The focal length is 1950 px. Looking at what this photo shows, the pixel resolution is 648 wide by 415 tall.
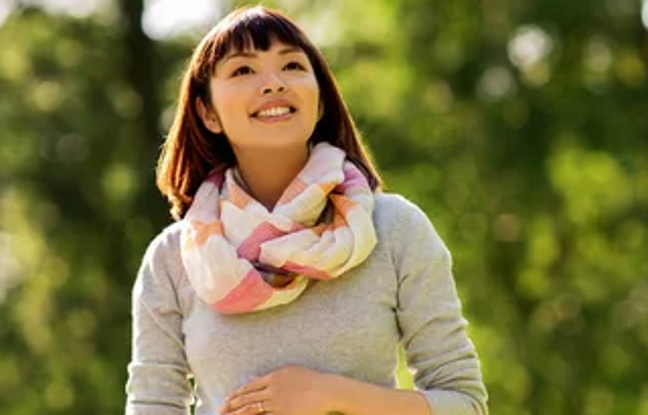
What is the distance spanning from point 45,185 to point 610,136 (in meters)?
6.17

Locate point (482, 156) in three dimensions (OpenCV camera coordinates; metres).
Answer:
(1.72, -0.55, 21.22)

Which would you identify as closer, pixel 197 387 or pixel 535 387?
pixel 197 387

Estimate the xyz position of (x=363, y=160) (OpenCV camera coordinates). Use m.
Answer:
(0.07, -0.08, 3.48)

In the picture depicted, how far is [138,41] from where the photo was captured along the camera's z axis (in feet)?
63.9

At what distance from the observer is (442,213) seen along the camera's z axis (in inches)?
886

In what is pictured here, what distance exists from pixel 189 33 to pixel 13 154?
2.27 metres

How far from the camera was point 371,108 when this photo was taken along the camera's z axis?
21134 millimetres

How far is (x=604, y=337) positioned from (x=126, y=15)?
7.10 m

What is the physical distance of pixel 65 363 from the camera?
779 inches

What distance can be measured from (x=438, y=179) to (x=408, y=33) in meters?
1.65

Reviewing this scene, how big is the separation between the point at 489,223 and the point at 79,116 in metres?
5.72

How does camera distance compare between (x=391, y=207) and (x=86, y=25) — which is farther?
(x=86, y=25)

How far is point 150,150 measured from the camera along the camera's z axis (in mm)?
19103

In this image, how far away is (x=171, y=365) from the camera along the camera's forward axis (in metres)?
3.36

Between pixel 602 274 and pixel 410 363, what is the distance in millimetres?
20740

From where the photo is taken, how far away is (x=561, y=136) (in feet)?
69.7

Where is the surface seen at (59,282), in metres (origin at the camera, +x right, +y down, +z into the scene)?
(-2.68, 0.76, 19.71)

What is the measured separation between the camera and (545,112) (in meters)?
20.9

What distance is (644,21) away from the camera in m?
22.7
